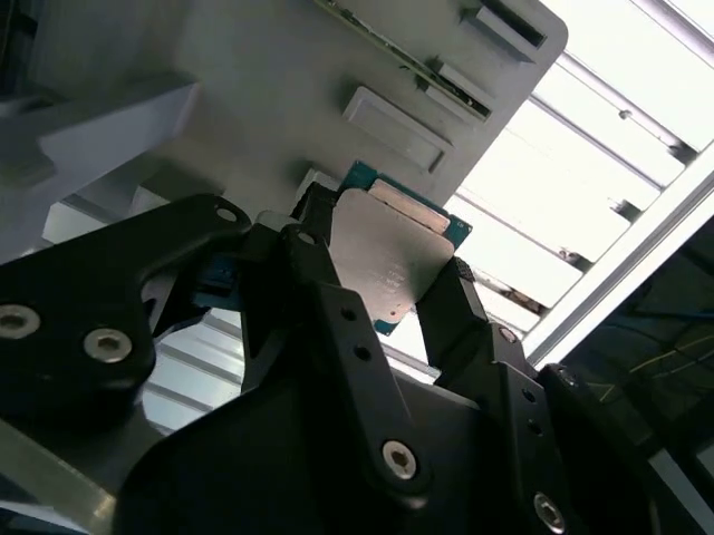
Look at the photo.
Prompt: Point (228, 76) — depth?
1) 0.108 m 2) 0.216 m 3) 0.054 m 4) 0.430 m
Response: 2) 0.216 m

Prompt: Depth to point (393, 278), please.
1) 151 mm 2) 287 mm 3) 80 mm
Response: 1) 151 mm

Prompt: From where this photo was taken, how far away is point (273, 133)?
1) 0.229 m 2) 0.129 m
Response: 1) 0.229 m

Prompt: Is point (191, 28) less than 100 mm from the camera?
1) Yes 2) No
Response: 2) No

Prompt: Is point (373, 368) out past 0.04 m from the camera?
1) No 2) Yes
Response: 2) Yes

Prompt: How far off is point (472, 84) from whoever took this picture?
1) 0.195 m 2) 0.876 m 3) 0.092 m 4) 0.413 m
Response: 1) 0.195 m

